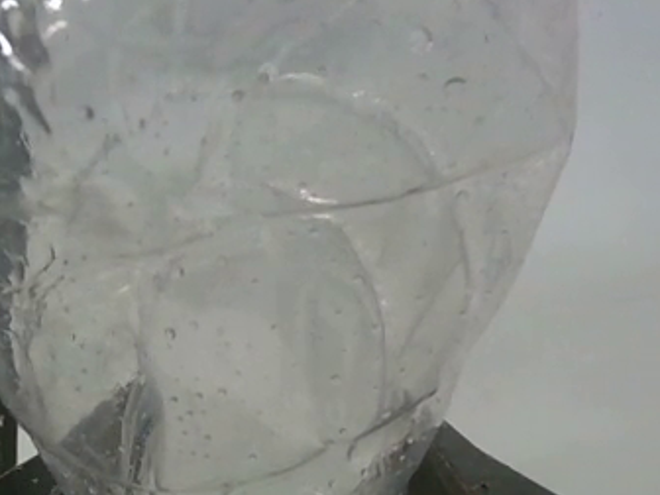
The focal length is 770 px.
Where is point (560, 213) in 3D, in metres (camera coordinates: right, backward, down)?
(0.159, -0.551, -0.023)

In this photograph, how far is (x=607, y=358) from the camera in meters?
0.475

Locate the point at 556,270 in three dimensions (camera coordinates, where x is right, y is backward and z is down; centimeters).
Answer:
(14.7, -51.4, 1.6)

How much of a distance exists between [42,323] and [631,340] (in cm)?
45.3

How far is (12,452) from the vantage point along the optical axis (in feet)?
1.173

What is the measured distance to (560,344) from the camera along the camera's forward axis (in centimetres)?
47.4

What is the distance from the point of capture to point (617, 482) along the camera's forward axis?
16.57 inches

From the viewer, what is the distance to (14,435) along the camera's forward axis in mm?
364

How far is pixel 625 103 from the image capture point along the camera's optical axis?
2.139 feet

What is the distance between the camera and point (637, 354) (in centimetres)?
48.3

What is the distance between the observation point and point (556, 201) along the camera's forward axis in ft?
1.830

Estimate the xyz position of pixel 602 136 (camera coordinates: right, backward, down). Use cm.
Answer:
(20.8, -61.6, -8.4)

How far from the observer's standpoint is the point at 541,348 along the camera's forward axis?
47.0cm

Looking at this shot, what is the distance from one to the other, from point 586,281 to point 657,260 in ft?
0.210

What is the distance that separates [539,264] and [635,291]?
2.60 inches
